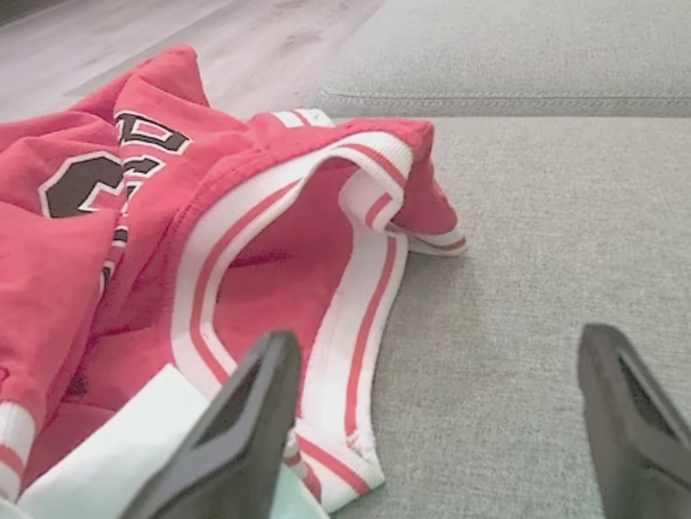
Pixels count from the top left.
> What's the distance to the spot at pixel x=483, y=198 from the camera position?
31.4 cm
> Can you tell how far the spot at pixel x=260, y=161 is from the camera?
24.1 cm
> Compare the depth of the spot at pixel x=452, y=217 and the spot at pixel x=61, y=86. Which is farther?
the spot at pixel x=61, y=86
> Okay, how far behind the spot at pixel x=199, y=354 does the spot at pixel x=565, y=167 sit?
10.3 cm
> what depth is the spot at pixel x=536, y=446 at
19.2 cm
